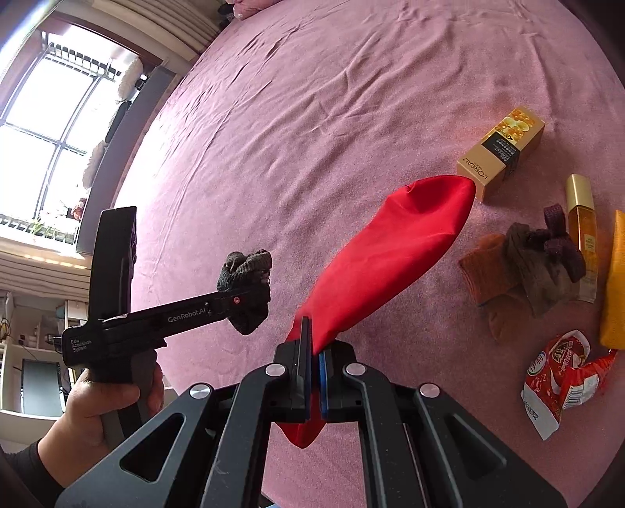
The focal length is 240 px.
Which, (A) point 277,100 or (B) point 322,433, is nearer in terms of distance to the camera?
(B) point 322,433

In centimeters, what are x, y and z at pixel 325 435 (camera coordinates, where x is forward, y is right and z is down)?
(21.3, 1.6, 18.9)

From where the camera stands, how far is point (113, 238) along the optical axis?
0.391 ft

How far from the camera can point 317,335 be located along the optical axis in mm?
105

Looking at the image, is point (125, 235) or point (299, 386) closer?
point (299, 386)

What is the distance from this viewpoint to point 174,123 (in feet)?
2.31

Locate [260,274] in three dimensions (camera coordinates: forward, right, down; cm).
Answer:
(22.3, -4.8, 1.2)

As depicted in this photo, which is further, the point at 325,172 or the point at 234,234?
the point at 234,234

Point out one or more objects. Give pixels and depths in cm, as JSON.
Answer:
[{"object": "gold box", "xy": [501, 152], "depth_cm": 14.6}]

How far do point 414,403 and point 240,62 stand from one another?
0.89 meters

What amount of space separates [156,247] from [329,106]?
486mm

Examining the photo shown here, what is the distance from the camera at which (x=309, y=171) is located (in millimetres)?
295

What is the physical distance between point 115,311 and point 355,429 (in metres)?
0.24

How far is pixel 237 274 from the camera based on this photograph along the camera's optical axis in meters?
0.22

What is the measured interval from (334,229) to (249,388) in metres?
0.21

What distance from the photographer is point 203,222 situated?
1.299 feet

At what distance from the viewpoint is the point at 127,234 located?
127 millimetres

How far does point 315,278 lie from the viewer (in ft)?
0.85
